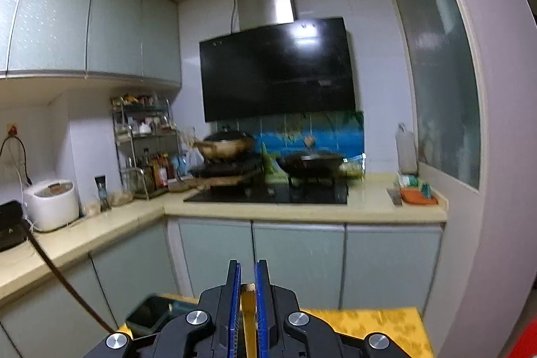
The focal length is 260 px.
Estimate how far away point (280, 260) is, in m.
1.001
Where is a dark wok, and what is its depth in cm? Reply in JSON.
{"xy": [302, 165], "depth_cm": 99.8}
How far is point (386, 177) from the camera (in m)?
1.234
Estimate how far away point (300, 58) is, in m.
1.126
